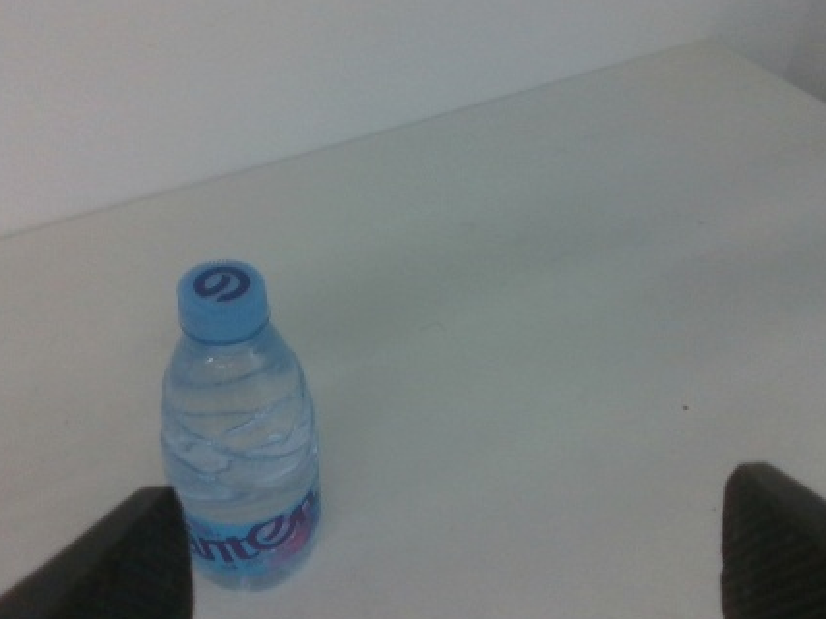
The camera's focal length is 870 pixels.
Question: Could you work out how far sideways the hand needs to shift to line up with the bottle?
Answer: Estimate: 3.1 in left.

